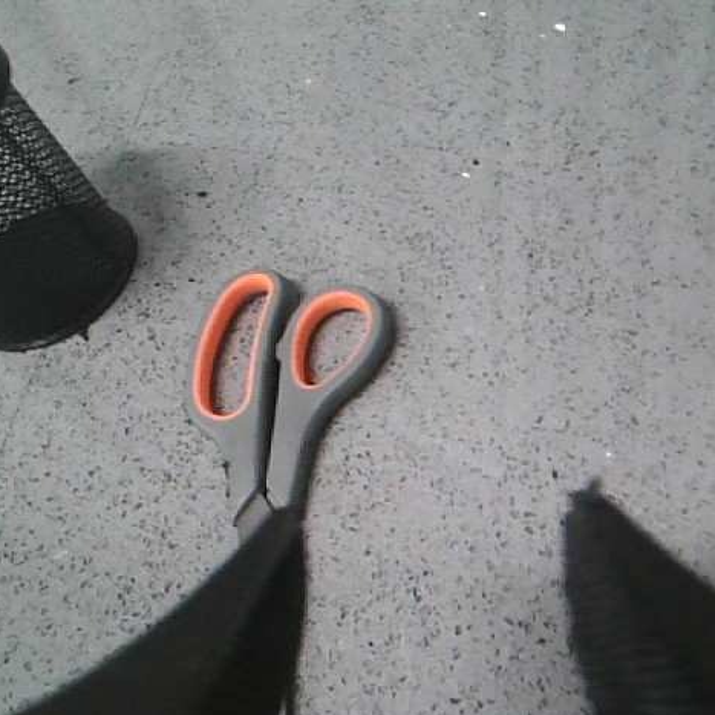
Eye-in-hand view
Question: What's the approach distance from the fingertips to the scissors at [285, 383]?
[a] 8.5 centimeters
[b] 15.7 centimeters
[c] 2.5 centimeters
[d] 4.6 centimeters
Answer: [b] 15.7 centimeters

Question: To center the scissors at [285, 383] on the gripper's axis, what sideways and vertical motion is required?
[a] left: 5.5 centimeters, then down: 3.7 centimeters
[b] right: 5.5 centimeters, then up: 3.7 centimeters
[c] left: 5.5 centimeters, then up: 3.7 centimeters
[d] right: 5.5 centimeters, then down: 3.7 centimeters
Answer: [a] left: 5.5 centimeters, then down: 3.7 centimeters

